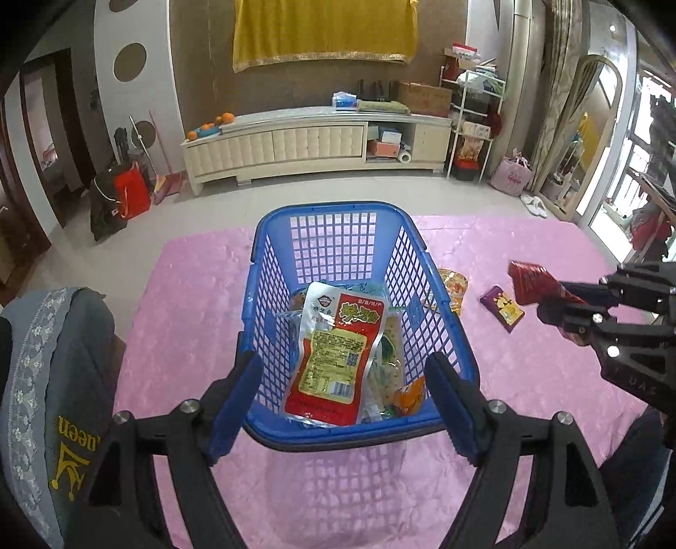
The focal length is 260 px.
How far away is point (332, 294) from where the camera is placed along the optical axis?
0.860 feet

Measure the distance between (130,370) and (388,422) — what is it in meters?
0.362

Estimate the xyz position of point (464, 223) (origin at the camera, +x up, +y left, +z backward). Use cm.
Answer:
(11.2, -27.4, -50.9)

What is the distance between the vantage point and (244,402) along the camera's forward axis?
88 mm

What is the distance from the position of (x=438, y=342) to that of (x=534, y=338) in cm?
23.3

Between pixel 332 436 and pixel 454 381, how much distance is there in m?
0.093

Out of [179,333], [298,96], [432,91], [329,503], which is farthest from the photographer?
[298,96]

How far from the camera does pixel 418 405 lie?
0.226m

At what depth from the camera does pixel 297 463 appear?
0.218m

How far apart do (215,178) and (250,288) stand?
152.5 cm

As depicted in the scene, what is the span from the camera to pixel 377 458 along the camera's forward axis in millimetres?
224

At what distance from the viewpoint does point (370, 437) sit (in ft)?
0.454

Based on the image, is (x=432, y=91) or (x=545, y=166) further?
(x=545, y=166)

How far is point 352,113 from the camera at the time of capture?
128.4cm

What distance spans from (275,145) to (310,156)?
22.6 cm

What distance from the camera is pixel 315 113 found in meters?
1.287

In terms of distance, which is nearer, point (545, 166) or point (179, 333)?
point (179, 333)

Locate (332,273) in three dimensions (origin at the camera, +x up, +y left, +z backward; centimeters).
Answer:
(0.1, 0.7, -37.0)

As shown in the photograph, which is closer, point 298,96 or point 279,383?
point 279,383

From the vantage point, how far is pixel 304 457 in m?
0.224

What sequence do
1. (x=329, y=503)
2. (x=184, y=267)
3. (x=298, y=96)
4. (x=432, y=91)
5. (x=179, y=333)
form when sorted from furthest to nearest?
(x=298, y=96) > (x=432, y=91) > (x=184, y=267) > (x=179, y=333) > (x=329, y=503)

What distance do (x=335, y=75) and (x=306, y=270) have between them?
1635mm

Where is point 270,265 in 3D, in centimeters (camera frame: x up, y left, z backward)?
(1.0, 7.4, -27.8)
